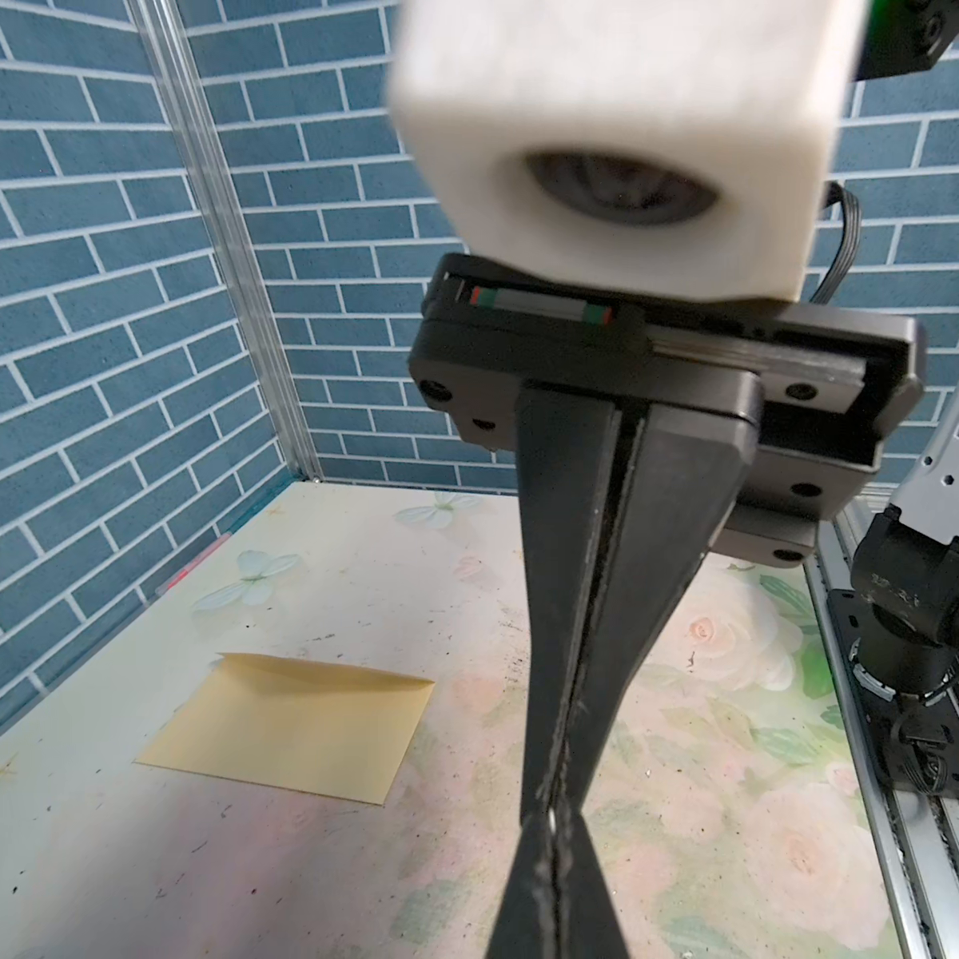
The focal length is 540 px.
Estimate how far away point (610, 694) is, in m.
0.10
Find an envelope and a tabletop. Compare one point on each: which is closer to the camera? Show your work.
Envelope: pixel (293, 736), depth ≈ 45.6 cm
Tabletop: pixel (52, 848), depth ≈ 39.3 cm
Depths: 39.3 < 45.6
Answer: tabletop
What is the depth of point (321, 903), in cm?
35.3
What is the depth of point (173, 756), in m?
0.45
